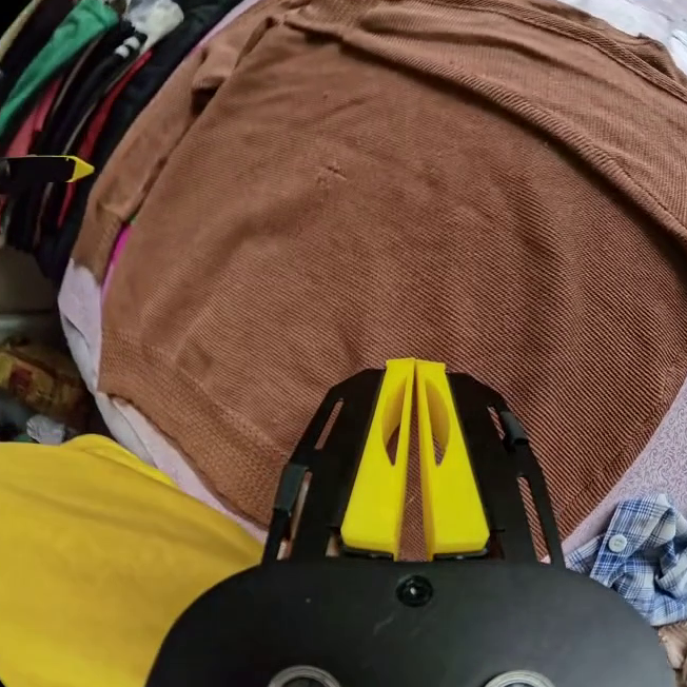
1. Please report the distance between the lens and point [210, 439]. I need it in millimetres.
269 mm
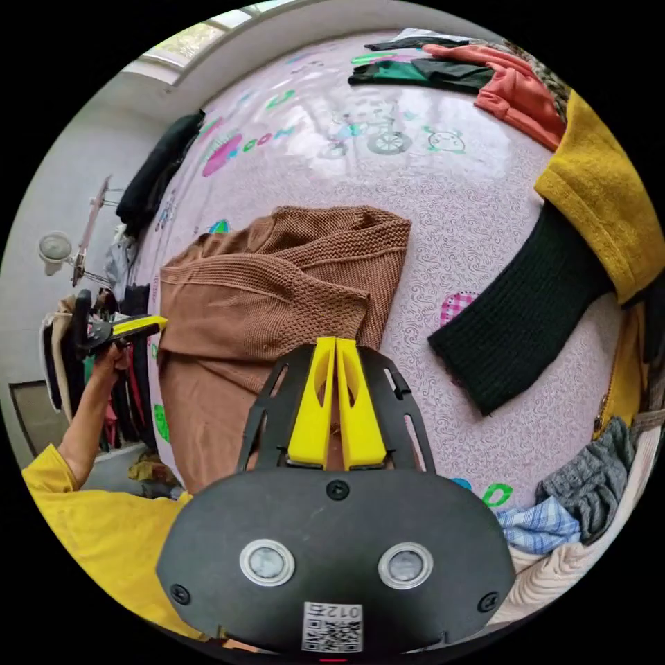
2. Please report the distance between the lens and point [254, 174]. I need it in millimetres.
293 mm
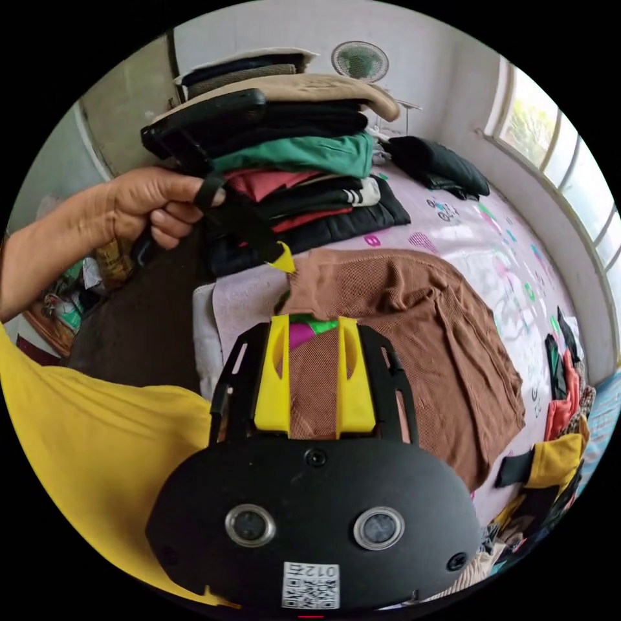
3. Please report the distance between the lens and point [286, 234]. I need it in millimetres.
367 mm
